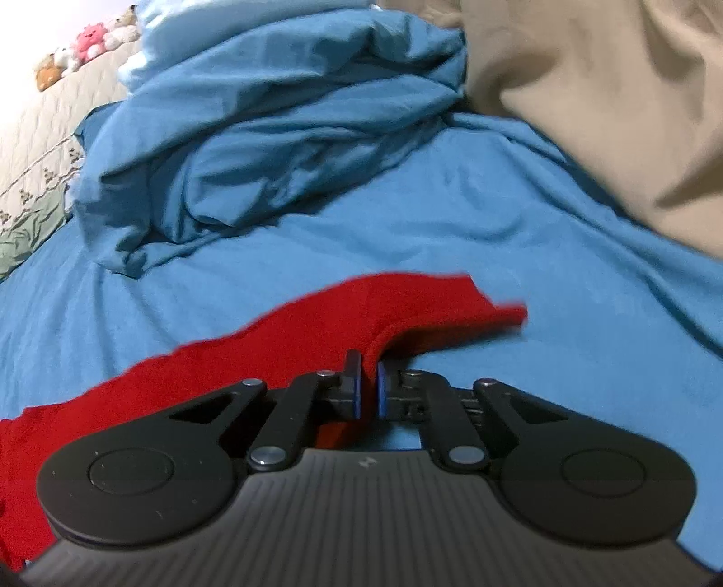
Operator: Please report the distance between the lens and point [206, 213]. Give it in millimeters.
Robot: approximately 293 millimeters
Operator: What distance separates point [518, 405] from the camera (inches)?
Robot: approximately 3.1 inches
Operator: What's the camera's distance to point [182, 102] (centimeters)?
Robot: approximately 26.3 centimeters
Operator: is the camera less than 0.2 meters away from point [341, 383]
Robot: yes
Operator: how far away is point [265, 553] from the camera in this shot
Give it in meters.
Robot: approximately 0.036 meters
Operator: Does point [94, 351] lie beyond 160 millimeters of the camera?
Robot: yes
